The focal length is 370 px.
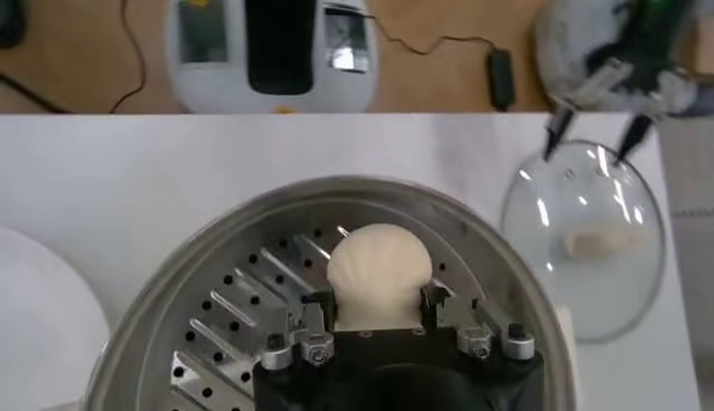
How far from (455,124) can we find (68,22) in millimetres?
1155

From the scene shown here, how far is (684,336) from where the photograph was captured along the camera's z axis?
55.5cm

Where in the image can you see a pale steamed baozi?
(379, 268)

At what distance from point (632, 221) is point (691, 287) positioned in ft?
1.548

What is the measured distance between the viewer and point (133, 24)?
3.475ft

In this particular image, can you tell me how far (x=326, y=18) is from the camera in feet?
3.337

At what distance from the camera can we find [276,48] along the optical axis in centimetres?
86.3

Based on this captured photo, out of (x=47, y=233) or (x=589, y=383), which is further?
(x=589, y=383)

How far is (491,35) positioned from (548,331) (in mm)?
1436

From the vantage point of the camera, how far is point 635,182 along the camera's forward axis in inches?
21.47

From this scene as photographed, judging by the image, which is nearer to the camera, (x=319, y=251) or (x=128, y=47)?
(x=319, y=251)

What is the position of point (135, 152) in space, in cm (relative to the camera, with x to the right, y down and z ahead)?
(-24.0, -6.4, 39.0)

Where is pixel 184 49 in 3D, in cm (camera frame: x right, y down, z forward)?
(-42.9, -39.7, 89.0)

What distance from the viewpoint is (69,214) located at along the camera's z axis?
37.1 centimetres

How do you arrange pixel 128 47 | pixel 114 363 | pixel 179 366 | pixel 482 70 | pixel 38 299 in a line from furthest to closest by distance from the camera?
1. pixel 482 70
2. pixel 128 47
3. pixel 38 299
4. pixel 179 366
5. pixel 114 363

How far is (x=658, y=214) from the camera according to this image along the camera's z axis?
0.553m

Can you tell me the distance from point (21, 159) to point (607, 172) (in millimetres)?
724

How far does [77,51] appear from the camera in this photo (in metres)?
1.019
